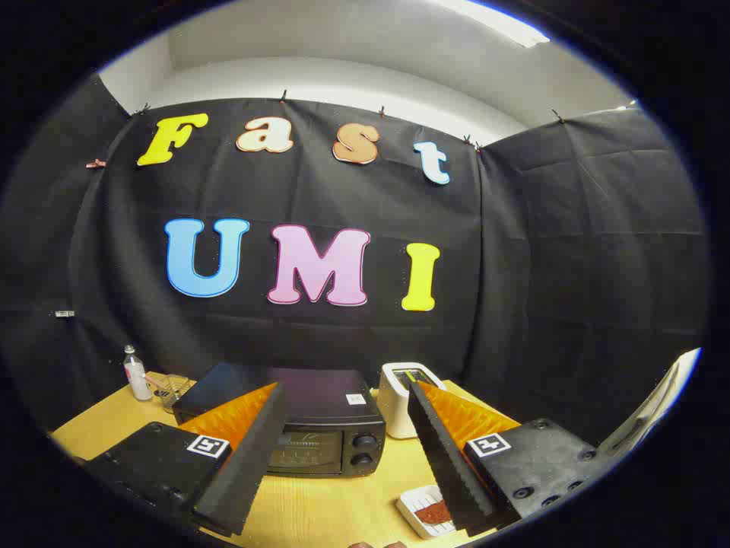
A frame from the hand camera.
the surface at x=434, y=313 z-depth: 102.1 cm.
deeper object, the surface at x=483, y=225 vs the surface at x=309, y=136: The surface at x=483, y=225.
the surface at x=437, y=122/the surface at x=167, y=332 closer to camera: The surface at x=167, y=332.
